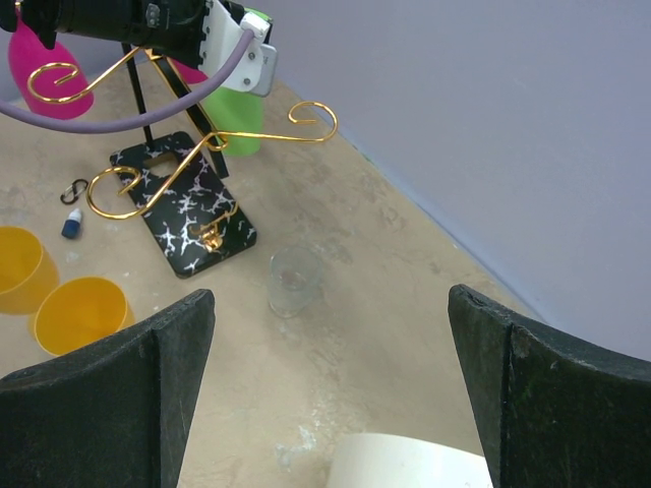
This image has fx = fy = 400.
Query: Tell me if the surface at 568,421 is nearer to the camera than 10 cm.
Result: Yes
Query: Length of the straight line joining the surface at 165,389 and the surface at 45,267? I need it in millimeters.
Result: About 406 mm.
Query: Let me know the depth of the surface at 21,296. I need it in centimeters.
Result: Depth: 40.7 cm.
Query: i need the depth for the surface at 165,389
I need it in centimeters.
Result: Close to 10.6 cm.
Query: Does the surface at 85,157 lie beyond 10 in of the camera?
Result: Yes
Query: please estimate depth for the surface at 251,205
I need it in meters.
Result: 0.692 m, roughly.
